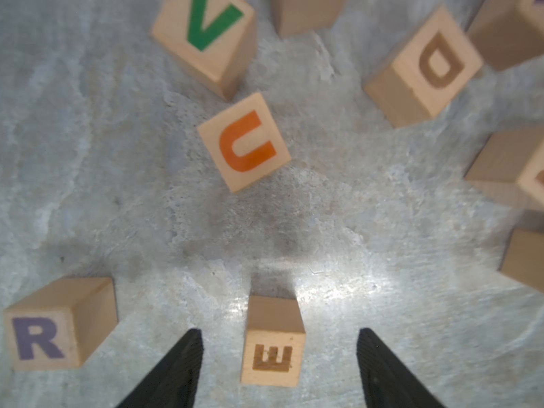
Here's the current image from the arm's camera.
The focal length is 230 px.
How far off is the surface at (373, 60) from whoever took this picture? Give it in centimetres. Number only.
12

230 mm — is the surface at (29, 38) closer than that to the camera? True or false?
true

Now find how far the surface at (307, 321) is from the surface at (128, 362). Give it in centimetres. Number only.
11

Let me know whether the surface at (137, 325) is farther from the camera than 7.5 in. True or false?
false

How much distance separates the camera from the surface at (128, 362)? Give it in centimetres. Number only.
14

